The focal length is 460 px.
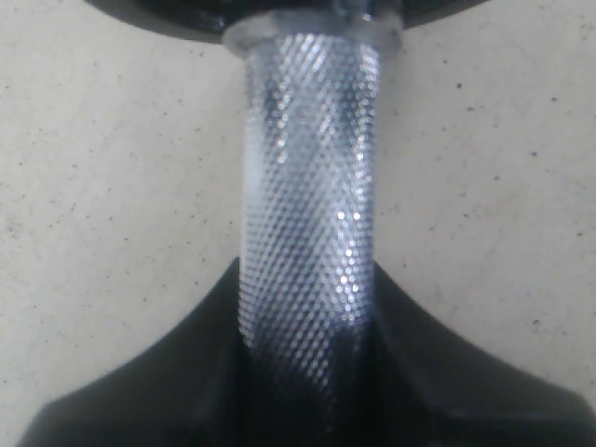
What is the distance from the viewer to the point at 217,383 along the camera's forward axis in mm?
66

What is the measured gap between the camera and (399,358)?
73 millimetres

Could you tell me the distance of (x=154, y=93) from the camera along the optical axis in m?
0.153

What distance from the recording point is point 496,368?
70 millimetres

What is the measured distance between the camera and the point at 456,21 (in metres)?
0.126

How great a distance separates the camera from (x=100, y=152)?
158mm

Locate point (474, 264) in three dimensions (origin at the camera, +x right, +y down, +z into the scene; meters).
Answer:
(0.047, 0.016, 0.122)

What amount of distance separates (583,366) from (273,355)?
8.0 cm

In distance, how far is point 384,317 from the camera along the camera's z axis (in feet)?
0.293

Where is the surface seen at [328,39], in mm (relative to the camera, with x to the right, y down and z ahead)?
(6, -31, 86)

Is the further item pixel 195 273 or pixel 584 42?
pixel 195 273

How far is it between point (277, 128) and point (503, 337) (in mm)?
81

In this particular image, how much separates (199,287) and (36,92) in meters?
0.094

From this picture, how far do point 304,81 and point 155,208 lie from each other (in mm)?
84

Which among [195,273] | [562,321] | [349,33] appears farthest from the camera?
[195,273]

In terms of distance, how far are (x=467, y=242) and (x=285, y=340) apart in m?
0.062

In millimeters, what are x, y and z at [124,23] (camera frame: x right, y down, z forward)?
(-58, -61, 156)

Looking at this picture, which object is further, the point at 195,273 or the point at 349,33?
the point at 195,273

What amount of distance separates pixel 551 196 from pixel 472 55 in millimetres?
42

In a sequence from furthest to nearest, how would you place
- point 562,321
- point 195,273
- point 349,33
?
1. point 195,273
2. point 562,321
3. point 349,33

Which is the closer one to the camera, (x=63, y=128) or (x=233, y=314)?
(x=233, y=314)

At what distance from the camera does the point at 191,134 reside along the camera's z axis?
0.148 metres

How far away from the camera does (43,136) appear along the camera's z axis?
0.543 feet
